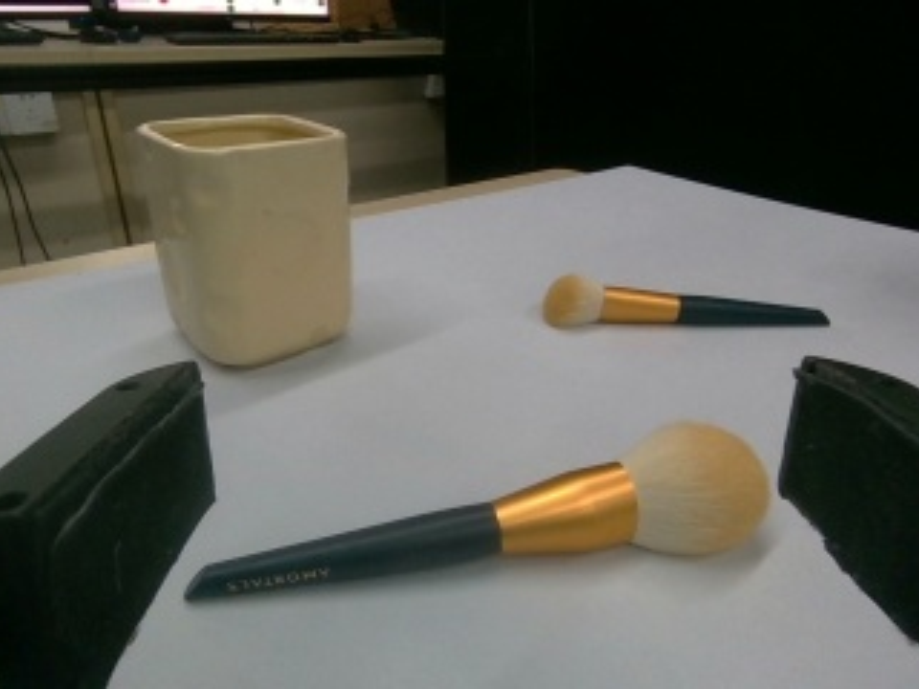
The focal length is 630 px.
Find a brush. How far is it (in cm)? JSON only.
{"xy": [673, 498], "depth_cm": 20.0}
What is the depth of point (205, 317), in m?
0.296
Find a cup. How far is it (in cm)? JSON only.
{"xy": [245, 173], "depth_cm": 26.5}
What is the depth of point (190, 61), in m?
1.055
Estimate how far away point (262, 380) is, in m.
0.305
